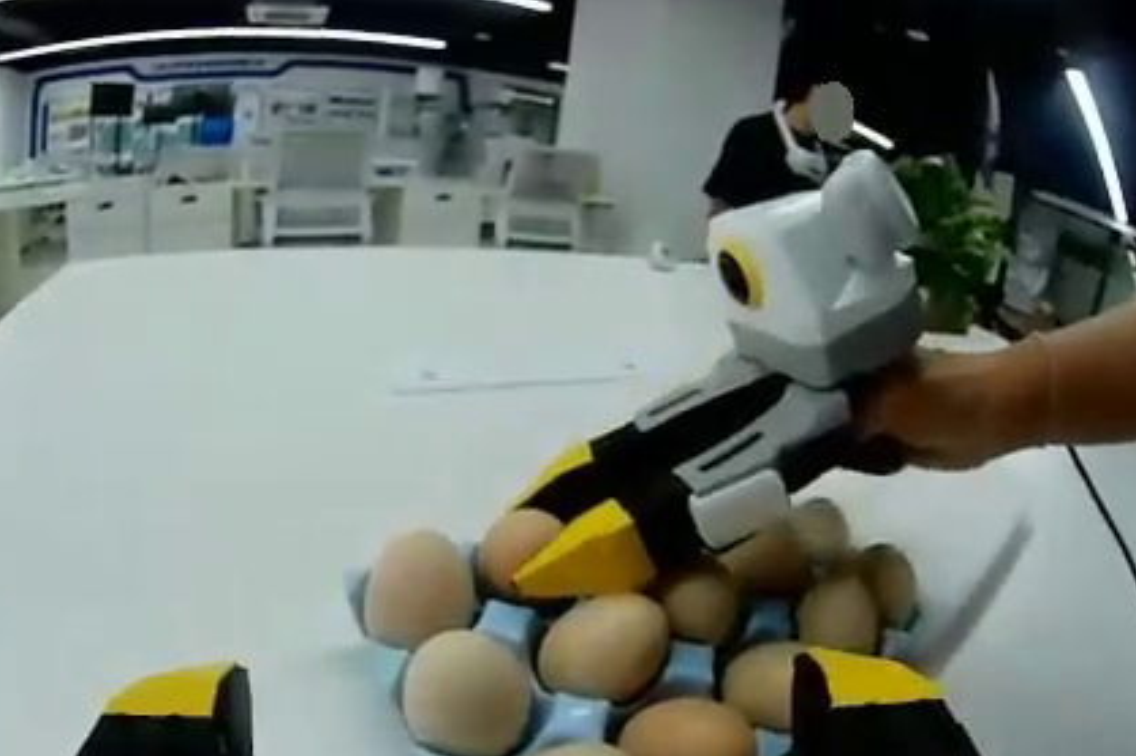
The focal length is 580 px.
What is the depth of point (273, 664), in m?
0.20
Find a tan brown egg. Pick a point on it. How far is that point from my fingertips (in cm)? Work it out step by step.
Where the fingertips would meet: pixel (501, 620), depth ≈ 12.4 cm
Tan brown egg: pixel (419, 580), depth ≈ 19.3 cm
Forward = object depth − fingertip depth = 19.3 − 12.4 = 6.9 cm
Right of the fingertips ≈ -3.0 cm
Down from the fingertips ≈ 1.3 cm
Distance = √(forward² + right² + down²) = √(6.9² + (-3.0)² + 1.3²) = 7.6 cm
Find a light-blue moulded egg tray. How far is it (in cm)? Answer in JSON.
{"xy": [563, 716], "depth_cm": 15.9}
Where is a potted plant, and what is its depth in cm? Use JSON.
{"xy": [957, 254], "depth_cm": 62.6}
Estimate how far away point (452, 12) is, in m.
4.99
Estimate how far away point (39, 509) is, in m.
0.24
